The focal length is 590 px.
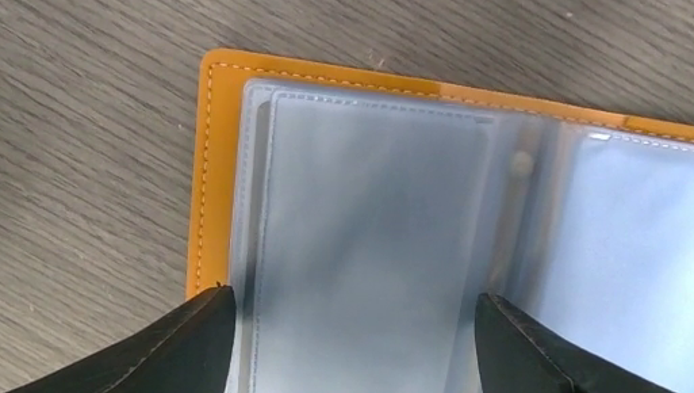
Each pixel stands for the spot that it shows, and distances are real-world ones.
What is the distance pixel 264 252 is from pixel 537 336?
7.1 cm

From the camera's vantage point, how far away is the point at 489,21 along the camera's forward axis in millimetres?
140

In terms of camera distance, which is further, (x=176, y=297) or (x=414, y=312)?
(x=176, y=297)

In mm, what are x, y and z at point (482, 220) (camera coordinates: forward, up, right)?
(138, -6, 32)

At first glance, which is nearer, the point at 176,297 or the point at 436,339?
the point at 436,339

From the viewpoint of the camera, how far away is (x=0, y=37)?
0.520 ft

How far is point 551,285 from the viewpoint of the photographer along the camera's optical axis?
5.49 inches

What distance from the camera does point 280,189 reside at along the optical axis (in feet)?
0.471

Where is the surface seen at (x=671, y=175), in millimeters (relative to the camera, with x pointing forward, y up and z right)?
(132, 5, 74)

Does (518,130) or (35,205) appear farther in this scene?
(35,205)

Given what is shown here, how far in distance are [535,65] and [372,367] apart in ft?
0.280

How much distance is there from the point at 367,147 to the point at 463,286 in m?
0.041

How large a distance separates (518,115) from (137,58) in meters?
0.097

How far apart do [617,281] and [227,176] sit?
0.101m

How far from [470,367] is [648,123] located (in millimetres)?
73

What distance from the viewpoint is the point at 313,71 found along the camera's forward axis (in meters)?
0.147

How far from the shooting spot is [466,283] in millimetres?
142

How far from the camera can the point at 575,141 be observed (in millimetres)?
133

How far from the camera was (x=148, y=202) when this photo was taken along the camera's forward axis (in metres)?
0.162

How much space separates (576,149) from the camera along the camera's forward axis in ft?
0.438

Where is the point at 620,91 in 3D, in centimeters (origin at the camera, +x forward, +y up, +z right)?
(13.8, 2.5, 6.5)
